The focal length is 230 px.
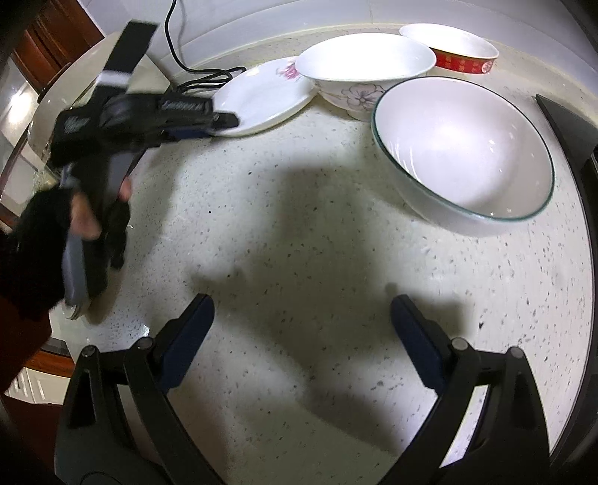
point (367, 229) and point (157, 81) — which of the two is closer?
point (367, 229)

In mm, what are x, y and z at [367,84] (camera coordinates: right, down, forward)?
(39, -90, 111)

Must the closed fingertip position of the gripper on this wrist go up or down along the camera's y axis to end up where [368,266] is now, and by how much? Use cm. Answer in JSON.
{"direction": "up", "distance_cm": 2.0}

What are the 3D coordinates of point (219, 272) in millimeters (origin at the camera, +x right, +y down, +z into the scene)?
(-56, 24, 149)

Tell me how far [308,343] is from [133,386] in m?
0.091

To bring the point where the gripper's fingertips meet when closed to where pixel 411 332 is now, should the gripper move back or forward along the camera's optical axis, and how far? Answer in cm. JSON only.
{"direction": "back", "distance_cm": 4.5}

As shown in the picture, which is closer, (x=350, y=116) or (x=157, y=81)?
(x=350, y=116)

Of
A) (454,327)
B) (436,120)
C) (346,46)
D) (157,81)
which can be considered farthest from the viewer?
(157,81)

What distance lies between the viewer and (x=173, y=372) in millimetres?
65

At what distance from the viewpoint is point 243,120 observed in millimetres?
215

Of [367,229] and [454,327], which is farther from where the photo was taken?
[367,229]

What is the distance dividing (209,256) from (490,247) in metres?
0.187

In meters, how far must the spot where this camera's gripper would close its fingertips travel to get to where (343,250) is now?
0.037

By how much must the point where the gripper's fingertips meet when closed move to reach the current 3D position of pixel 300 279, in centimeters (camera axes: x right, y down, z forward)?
(-0.1, -1.2, 0.2)

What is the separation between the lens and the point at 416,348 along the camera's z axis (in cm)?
7.9

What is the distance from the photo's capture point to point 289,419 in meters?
0.100

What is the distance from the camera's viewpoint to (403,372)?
0.310 ft

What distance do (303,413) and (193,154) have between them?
0.253m

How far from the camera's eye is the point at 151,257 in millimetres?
179

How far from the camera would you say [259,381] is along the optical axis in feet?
0.372

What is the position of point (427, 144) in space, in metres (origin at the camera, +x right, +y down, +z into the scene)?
(0.086, -0.062, 0.131)

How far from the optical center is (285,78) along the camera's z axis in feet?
0.767

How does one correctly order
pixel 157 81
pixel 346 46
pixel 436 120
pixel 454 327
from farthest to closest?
pixel 157 81, pixel 346 46, pixel 436 120, pixel 454 327

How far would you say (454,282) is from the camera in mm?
104

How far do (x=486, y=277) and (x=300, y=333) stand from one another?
0.366ft

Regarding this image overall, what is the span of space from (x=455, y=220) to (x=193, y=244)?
6.74 inches

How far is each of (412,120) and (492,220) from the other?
0.082 meters
